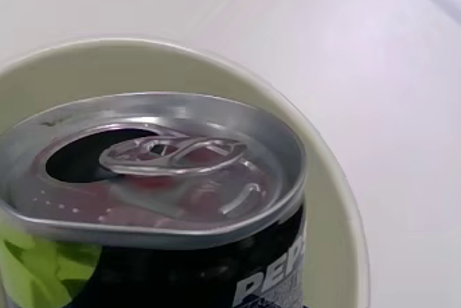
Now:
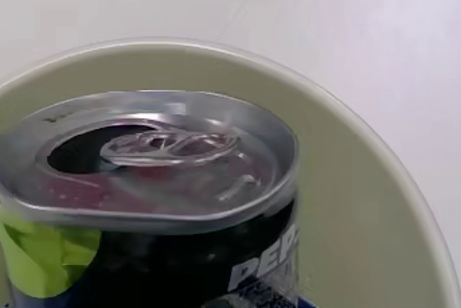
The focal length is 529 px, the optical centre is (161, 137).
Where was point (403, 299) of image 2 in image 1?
[328, 252]
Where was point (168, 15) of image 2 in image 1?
[136, 25]
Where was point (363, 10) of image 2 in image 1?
[310, 29]
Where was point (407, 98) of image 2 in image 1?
[346, 108]
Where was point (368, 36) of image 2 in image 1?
[314, 53]
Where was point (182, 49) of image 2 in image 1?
[156, 47]
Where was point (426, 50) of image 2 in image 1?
[363, 67]
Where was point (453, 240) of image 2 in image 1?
[381, 232]
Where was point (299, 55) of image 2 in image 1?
[252, 67]
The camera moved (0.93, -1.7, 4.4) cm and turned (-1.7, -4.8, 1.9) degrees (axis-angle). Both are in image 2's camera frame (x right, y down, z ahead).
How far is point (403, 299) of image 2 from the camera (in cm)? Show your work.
Match in image 1: (328, 252)
Lens distortion: small
Without the rotation = (328, 252) rotated by (1.7, 4.8, -1.9) degrees = (381, 232)
Disparity in y = 232 - 299 = -67 px
Pixels from centre = 232 - 137 = 95 px
Depth = (focal length × move down - pixels from centre × move ahead) / disparity = (529 × (-1.7) - 95 × 4.4) / (-67) = (-899.3 - 418) / (-67) = -1317.3 / (-67) = 19.7 cm
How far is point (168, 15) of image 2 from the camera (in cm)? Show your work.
Match in image 1: (136, 25)
Lens distortion: small
Without the rotation = (136, 25) rotated by (1.7, 4.8, -1.9) degrees = (176, 9)
Disparity in x = 176 - 168 = 8 px, too small to triangulate
Estimated depth ≈ 50.1 cm
